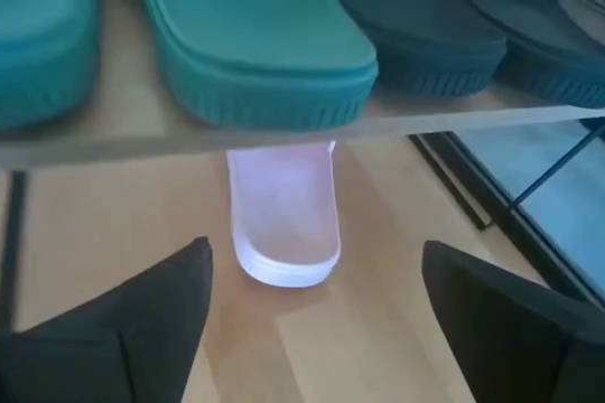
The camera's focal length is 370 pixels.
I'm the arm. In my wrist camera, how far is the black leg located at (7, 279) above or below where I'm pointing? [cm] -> 7.2 cm down
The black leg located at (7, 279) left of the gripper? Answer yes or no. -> Yes
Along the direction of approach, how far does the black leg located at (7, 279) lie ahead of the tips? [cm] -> Approximately 10.0 cm
